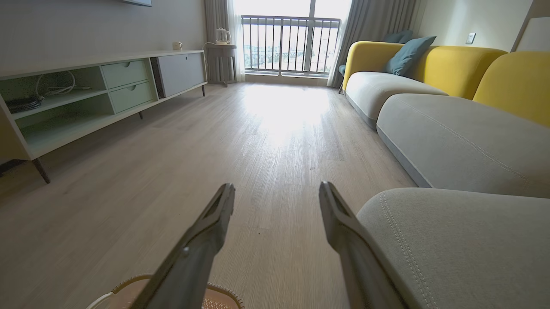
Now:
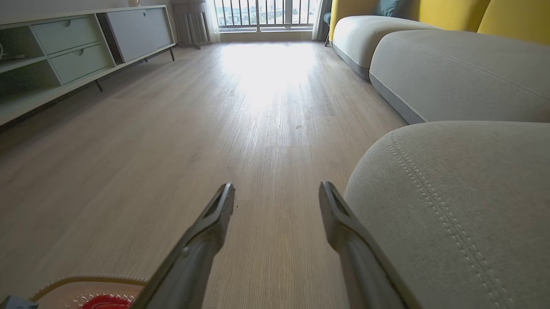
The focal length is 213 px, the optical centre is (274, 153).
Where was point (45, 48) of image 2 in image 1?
[107, 83]
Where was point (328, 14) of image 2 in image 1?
[343, 66]
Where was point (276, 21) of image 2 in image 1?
[296, 67]
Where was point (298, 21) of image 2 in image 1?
[315, 68]
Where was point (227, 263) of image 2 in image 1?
[251, 280]
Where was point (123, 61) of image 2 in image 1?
[164, 96]
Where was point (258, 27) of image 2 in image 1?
[279, 72]
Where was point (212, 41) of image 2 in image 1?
[238, 80]
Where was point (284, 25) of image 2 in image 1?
[303, 72]
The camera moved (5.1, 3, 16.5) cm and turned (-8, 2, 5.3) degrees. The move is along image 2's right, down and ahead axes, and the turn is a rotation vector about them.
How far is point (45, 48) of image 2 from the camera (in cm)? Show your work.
Same point in image 1: (107, 83)
Lens distortion: too large to triangulate
Depth ≈ 100.7 cm
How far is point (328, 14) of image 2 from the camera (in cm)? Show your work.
Same point in image 1: (343, 66)
Lens distortion: small
With the camera's turn undone = (343, 66) rotated by (8, -2, -5.3) degrees = (329, 24)
Parallax in y = 24 − 14 = 10 px
Pixels from centre = 24 − 153 = -129 px
Depth = (focal length × move down − pixels from centre × move ahead) ÷ parallax = (213 × 3 − (-129) × 16.5) ÷ 10 = (639 − (-2128.5)) ÷ 10 = 2767.5 ÷ 10 = 276.8 cm
